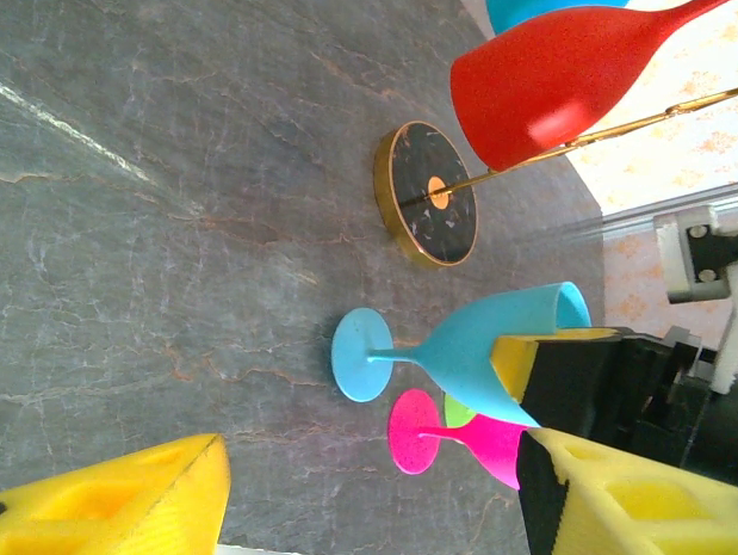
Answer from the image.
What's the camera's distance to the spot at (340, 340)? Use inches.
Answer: 14.6 inches
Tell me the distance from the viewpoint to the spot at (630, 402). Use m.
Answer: 0.214 metres
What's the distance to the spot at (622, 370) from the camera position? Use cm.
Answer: 21.5 centimetres
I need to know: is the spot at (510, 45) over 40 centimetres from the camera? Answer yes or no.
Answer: no
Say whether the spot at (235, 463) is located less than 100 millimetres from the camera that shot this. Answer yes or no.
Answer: no
